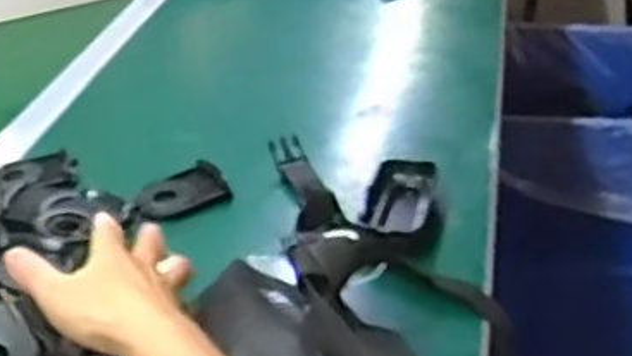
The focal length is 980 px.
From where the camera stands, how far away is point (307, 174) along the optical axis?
854 millimetres

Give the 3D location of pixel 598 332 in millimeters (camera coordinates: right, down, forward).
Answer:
(503, 275, 1785)

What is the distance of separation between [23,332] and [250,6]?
0.801 meters

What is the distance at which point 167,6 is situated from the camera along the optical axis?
4.288 feet

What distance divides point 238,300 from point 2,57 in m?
0.765

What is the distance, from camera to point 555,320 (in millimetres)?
1819

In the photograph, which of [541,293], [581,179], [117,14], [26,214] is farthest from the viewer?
[541,293]

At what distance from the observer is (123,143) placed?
1.203 metres

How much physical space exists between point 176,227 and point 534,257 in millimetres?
1027

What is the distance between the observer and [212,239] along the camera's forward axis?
2.700 feet

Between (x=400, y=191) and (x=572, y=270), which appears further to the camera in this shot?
(x=572, y=270)

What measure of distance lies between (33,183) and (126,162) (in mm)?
352

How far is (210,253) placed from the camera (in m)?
0.813

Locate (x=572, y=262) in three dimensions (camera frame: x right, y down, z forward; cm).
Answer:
(43.9, 14.4, 170.6)

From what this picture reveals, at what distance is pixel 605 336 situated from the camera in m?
1.792

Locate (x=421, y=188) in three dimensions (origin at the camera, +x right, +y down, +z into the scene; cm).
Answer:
(8.7, 0.8, 82.4)

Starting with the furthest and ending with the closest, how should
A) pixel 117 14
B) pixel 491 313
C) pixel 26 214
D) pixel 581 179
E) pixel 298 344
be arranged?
pixel 581 179, pixel 117 14, pixel 26 214, pixel 491 313, pixel 298 344

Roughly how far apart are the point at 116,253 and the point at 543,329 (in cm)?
138.3

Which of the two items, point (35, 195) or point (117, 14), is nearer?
point (35, 195)

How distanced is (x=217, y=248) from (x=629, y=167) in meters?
0.908

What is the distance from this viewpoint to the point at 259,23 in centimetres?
135.5

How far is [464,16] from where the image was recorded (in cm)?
124.8

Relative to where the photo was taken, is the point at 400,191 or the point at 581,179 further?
the point at 581,179
